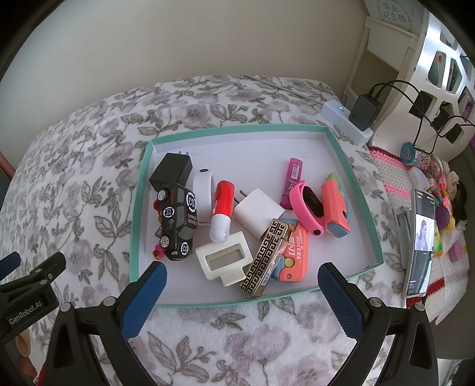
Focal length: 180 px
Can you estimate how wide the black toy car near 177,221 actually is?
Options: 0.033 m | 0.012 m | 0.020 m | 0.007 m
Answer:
0.033 m
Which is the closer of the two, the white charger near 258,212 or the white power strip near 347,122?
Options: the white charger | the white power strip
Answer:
the white charger
